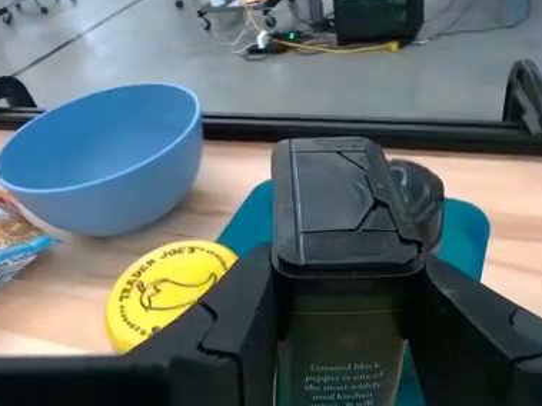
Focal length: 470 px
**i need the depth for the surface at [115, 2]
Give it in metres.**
Estimated at 4.44 metres.

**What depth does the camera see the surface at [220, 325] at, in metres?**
I'd estimate 0.07 metres.

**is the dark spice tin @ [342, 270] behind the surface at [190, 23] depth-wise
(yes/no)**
No.

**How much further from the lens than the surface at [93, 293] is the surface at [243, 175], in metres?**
It's 0.08 metres deeper.

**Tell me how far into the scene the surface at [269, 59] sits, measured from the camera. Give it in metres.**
The depth is 2.85 metres.

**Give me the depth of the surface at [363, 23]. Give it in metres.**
The surface at [363, 23] sits about 2.70 metres away.

